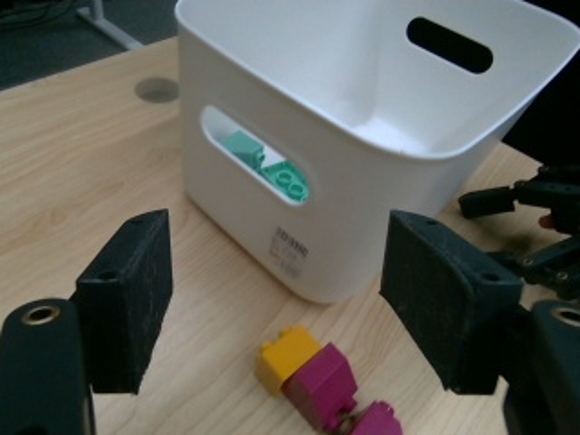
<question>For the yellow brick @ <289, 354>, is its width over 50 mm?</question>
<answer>no</answer>
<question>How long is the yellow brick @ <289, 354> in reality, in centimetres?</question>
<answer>3.9 cm</answer>
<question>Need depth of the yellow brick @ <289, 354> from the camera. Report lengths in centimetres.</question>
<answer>22.1 cm</answer>
